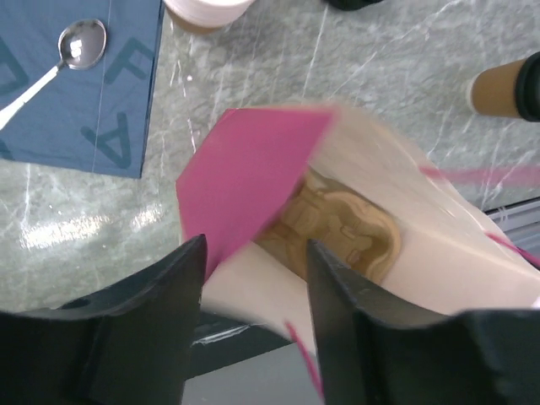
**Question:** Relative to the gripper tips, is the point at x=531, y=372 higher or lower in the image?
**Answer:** Lower.

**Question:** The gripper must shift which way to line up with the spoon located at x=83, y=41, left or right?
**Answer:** Left.

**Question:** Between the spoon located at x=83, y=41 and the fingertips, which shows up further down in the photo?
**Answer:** The fingertips.

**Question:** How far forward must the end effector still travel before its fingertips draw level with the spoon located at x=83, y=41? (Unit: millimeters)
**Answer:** About 245 mm.

